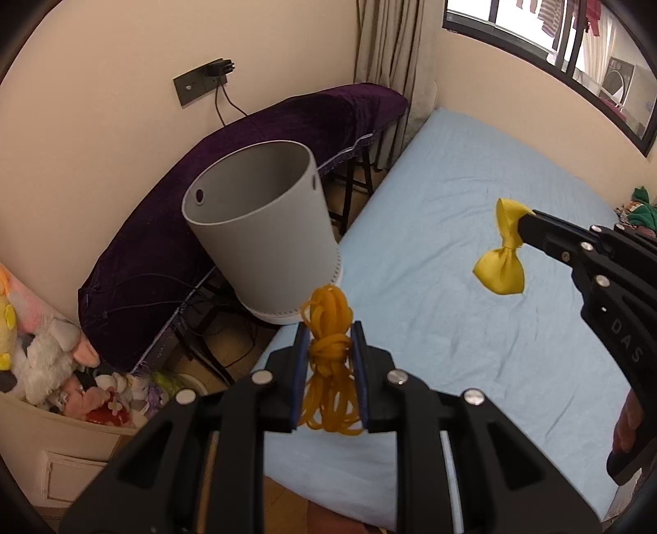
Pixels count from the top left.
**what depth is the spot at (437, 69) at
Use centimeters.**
96.8

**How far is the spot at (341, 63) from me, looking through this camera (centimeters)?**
95.0

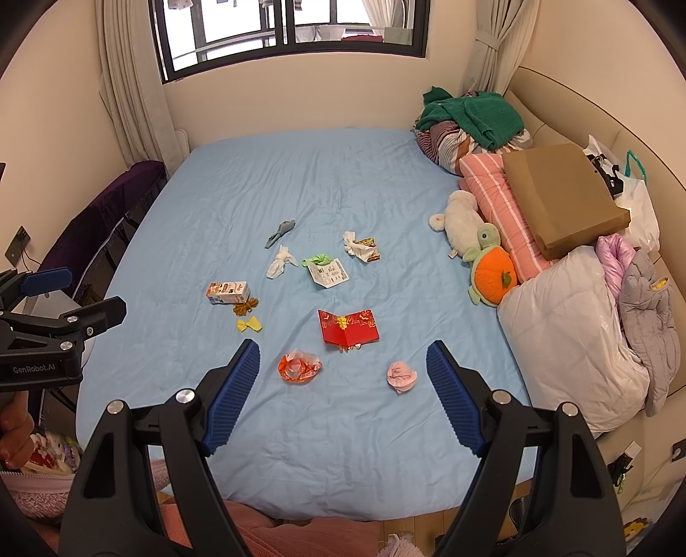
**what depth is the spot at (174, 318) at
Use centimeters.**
66.4

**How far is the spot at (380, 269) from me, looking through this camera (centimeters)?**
77.0

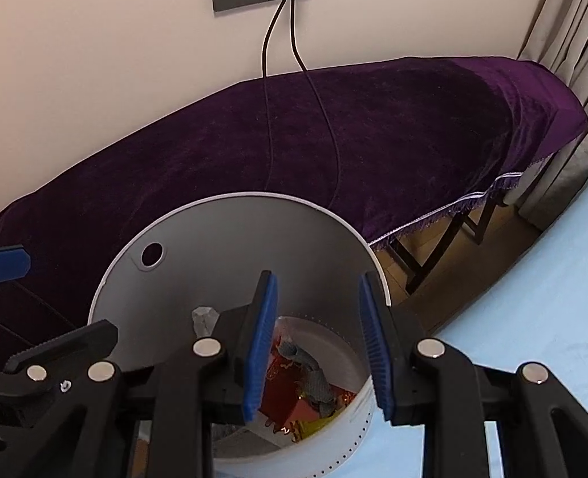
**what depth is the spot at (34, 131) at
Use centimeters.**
39.3

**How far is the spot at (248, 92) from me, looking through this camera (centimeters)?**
50.1

